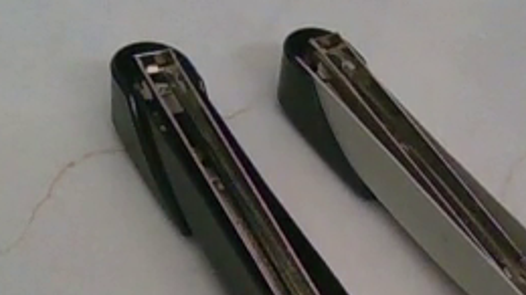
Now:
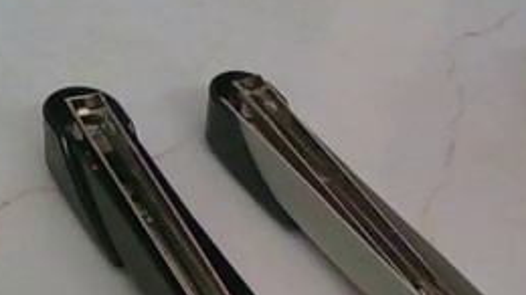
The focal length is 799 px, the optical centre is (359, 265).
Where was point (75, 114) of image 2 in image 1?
[144, 71]
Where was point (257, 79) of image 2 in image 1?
[335, 37]
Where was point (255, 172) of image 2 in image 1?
[331, 137]
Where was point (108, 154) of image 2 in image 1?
[178, 115]
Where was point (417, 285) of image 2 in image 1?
[502, 264]
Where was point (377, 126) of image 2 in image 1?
[457, 89]
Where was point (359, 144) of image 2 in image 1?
[438, 108]
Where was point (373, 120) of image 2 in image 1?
[453, 82]
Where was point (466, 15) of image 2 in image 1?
out of view
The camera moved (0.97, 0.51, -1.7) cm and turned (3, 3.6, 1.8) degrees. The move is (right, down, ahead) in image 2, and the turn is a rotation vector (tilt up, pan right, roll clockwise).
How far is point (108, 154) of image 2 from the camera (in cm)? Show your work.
In image 1: (178, 115)
Lens distortion: small
Without the rotation = (178, 115) rotated by (-3, -3.6, -1.8) degrees = (122, 162)
Shift in x = 122 - 108 = 14 px
Pixels from centre = 122 - 359 = -237 px
Depth = (focal length × move right - pixels from centre × move ahead) / shift = (799 × 0.97 - (-237) × (-1.7)) / 14 = (775.03 - 402.9) / 14 = 372.13 / 14 = 26.6 cm
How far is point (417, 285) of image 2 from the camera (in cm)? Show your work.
In image 1: (502, 264)
Lens distortion: small
Without the rotation = (502, 264) rotated by (-3, -3.6, -1.8) degrees = (451, 302)
Shift in x = 451 - 417 = 34 px
Pixels from centre = 451 - 359 = 92 px
Depth = (focal length × move right - pixels from centre × move ahead) / shift = (799 × 0.97 - 92 × (-1.7)) / 34 = (775.03 - (-156.4)) / 34 = 931.43 / 34 = 27.4 cm
